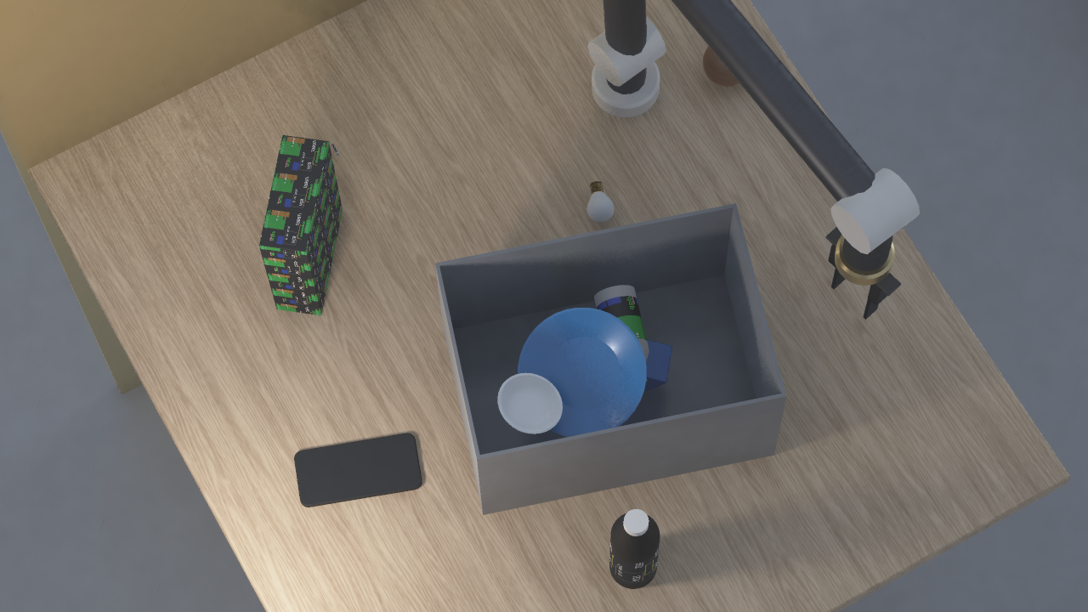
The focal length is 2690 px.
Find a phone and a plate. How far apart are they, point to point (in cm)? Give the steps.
Phone: at (358, 470), depth: about 342.3 cm
Plate: at (587, 368), depth: about 331.5 cm
Gap across the image: about 32.0 cm
Depth gap = 342.3 - 331.5 = 10.8 cm
Distance = sqrt(gap across the image^2 + depth gap^2) = sqrt(32.0^2 + 10.8^2) = 33.8 cm
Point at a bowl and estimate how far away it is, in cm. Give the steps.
Location: (529, 403)
Opposite edges: (506, 379), (552, 426)
Size in the image = sqrt((552 - 506)^2 + (426 - 379)^2) = 66 px
True size: about 8.0 cm
Distance from the camera = focal length * true size / size in the image = 2690 * 8.0 / 66 = 326.1 cm
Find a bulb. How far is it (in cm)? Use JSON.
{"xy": [599, 203], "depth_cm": 352.8}
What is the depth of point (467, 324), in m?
3.49
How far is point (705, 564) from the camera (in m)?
3.38
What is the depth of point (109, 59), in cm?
346.3
